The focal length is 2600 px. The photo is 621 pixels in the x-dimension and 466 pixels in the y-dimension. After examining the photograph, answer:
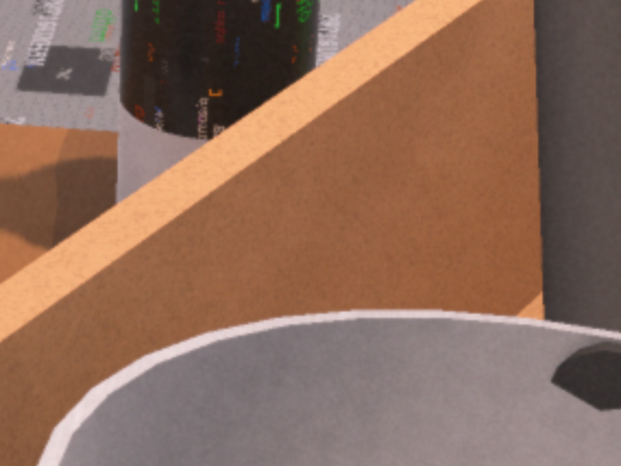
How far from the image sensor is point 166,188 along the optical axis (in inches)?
22.76

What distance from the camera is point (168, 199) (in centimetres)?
57.4

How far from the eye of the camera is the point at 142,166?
2.593 ft

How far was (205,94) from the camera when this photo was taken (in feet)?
2.52

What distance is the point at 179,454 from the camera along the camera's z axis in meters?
0.46

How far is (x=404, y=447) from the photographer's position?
49.3cm

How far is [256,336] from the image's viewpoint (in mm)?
463

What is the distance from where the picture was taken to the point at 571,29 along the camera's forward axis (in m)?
0.60
